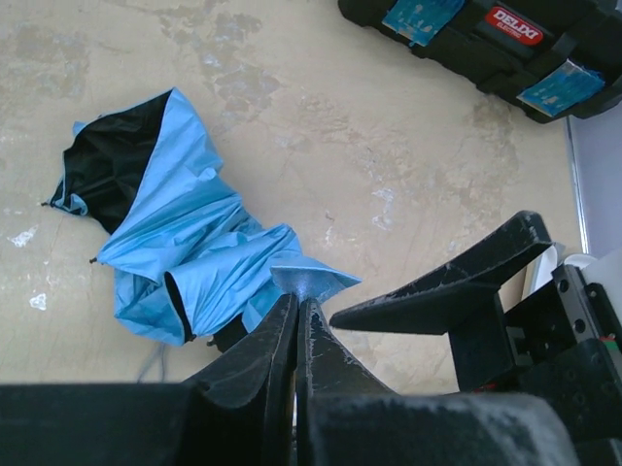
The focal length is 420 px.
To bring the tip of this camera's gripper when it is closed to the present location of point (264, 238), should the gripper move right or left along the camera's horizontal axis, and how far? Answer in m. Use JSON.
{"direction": "left", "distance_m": 0.038}

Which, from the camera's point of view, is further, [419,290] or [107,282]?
[107,282]

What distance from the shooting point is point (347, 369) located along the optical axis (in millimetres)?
83

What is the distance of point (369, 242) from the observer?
0.567m

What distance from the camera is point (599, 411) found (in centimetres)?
15.1

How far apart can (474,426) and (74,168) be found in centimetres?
50.7

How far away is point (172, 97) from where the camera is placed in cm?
42.3

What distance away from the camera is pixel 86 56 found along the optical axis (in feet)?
1.606

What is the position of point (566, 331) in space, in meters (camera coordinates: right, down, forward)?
(0.115, 0.045, 0.185)

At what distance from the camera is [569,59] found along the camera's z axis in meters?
0.509

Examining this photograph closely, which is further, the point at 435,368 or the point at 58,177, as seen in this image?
the point at 435,368

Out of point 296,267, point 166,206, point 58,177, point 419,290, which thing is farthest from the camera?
point 58,177

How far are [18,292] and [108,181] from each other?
0.500 ft

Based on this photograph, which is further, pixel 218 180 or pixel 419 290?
pixel 218 180

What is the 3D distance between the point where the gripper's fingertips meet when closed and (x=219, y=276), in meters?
0.211

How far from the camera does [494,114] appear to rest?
2.138 feet

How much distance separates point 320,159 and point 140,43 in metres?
0.260

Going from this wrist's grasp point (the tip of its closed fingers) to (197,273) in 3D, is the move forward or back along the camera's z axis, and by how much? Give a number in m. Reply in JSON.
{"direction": "forward", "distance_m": 0.187}

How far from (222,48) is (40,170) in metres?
0.259

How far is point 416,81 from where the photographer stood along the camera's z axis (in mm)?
617

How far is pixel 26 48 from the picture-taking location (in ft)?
1.550

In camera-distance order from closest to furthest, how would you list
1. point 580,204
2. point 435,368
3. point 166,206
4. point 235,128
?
point 166,206
point 235,128
point 435,368
point 580,204

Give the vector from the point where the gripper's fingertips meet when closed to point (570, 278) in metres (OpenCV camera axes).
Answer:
(0.121, -0.005, 0.037)

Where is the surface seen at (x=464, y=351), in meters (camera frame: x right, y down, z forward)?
(0.085, 0.066, 0.229)

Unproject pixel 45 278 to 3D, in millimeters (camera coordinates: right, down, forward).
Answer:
(-285, 48, 453)

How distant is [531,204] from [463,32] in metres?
0.296

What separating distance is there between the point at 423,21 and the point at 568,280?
0.429 metres
